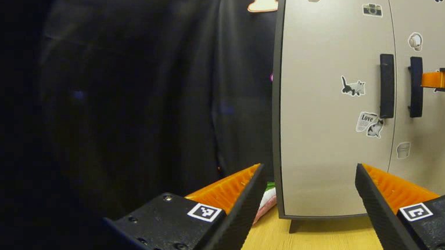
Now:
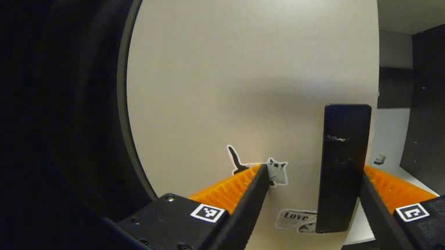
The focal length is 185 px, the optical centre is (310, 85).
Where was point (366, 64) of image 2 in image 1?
[390, 45]
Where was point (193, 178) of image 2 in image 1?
[320, 96]
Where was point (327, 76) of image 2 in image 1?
[377, 49]
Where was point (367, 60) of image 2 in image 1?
[390, 43]
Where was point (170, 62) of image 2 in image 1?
[315, 42]
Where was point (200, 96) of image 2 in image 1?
[331, 56]
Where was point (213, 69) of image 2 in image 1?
[337, 46]
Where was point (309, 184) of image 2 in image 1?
[374, 93]
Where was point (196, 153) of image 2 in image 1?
[326, 81]
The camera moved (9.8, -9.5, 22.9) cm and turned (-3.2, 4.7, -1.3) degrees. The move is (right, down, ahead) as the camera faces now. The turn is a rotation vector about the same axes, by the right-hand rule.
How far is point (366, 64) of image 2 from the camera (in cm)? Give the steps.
Match in image 1: (390, 45)
Lens distortion: too large to triangulate
Depth ~ 13.5 cm
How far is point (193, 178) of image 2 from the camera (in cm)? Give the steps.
Match in image 1: (320, 96)
Lens distortion: too large to triangulate
Depth ~ 12.7 cm
